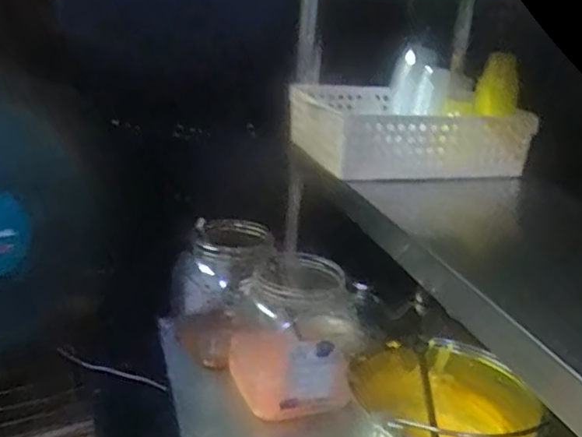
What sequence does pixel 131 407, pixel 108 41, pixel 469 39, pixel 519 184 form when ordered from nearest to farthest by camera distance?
1. pixel 519 184
2. pixel 469 39
3. pixel 108 41
4. pixel 131 407

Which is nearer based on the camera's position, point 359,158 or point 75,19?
point 359,158

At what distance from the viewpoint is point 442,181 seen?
81.3 centimetres

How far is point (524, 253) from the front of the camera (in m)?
0.83

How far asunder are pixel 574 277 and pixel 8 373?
1413 millimetres

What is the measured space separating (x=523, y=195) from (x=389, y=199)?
187 mm

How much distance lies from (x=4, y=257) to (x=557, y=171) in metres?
0.74

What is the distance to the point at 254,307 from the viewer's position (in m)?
0.81

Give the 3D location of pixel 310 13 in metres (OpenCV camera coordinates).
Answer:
(0.029, -0.297, 0.900)

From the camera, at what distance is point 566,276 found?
0.82 metres

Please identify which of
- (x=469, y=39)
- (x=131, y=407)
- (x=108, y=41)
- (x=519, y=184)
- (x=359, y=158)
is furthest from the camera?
(x=131, y=407)

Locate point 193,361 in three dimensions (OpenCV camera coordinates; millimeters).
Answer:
(-139, 203, 881)

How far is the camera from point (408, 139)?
2.518 feet

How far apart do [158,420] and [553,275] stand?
2.990 ft

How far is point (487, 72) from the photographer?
0.82m

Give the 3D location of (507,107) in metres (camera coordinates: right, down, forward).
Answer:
(0.292, -0.150, 0.835)

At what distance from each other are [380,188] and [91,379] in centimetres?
131.9

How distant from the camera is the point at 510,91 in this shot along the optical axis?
2.709 ft

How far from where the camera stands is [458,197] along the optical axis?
826 mm

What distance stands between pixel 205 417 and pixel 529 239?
1.634 feet

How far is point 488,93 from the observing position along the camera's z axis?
2.730 feet

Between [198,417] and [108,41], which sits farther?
[108,41]

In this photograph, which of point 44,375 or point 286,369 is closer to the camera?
point 286,369
